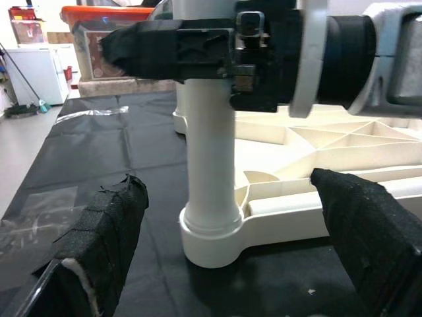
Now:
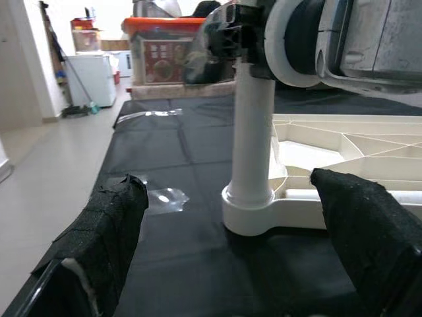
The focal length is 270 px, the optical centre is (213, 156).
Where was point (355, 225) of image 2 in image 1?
on the gripper
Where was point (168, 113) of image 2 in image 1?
[112, 112]
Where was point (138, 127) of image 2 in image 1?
[75, 129]
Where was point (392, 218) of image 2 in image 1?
on the gripper
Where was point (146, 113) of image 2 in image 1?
[88, 113]
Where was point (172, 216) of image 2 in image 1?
hidden
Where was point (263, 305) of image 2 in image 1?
out of view
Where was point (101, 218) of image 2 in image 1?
on the gripper
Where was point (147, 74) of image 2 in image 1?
[94, 68]
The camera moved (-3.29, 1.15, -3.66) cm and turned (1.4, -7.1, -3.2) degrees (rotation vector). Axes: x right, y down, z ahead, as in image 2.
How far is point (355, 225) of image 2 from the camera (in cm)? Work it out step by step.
In image 1: it moves with the camera, so can't triangulate
Estimated depth ≈ 7.5 cm
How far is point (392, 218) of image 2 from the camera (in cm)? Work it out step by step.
In image 1: it moves with the camera, so can't triangulate
Estimated depth ≈ 6.5 cm
